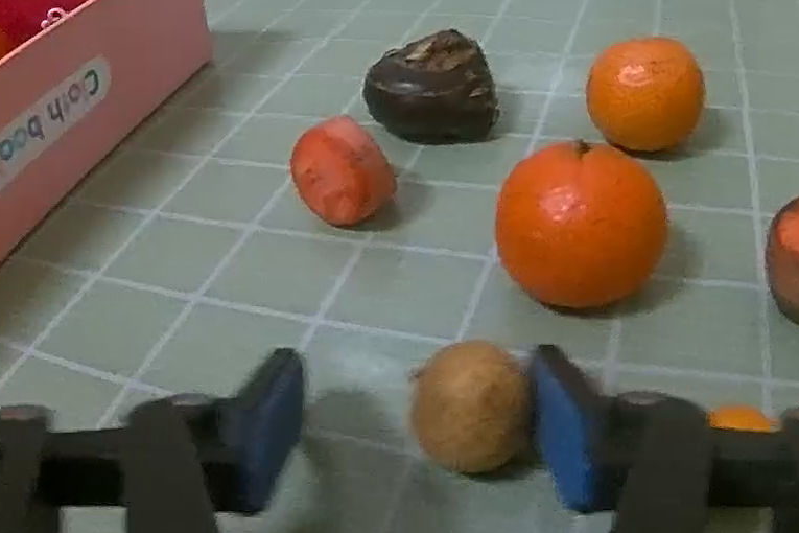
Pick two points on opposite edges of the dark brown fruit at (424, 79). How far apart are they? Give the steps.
Actual size ≈ 3.7 cm
Opposite edges: (410, 41), (449, 144)
Apparent size = √((449 − 410)² + (144 − 41)²) = 110 px
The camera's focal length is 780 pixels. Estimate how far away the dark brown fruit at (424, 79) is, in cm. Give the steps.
Depth = focal length × actual size / apparent size = 780 × 3.7 / 110 = 26.2 cm
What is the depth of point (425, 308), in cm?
19.3
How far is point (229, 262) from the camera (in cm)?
21.5
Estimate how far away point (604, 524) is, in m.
0.134
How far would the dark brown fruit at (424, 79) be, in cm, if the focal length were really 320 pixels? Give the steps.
Depth = focal length × actual size / apparent size = 320 × 3.7 / 110 = 10.8 cm
